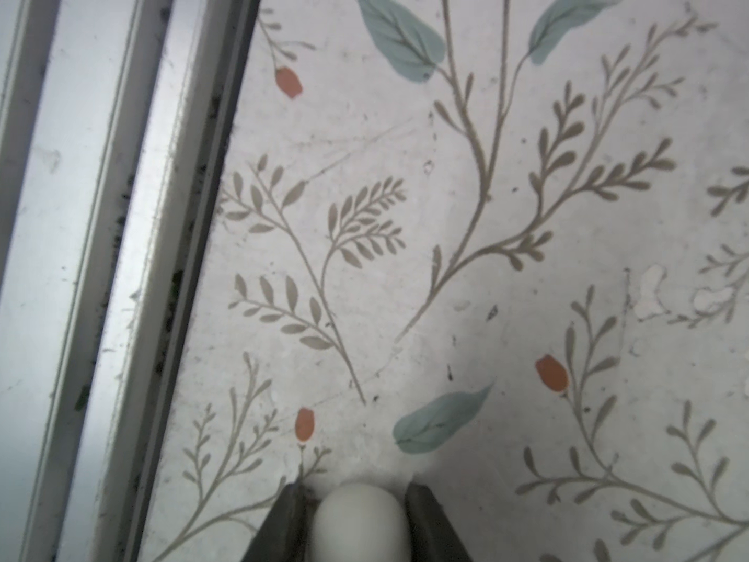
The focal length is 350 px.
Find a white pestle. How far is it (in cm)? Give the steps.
Pixel: (358, 541)
Opposite edges: (310, 555), (410, 555)
Apparent size = 410 − 310 = 100 px
Actual size ≈ 2.3 cm
Depth = focal length × actual size ÷ apparent size = 350 × 2.3 ÷ 100 = 8.0 cm
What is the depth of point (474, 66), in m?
0.096
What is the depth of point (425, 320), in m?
0.097
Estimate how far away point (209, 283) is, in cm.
9.7
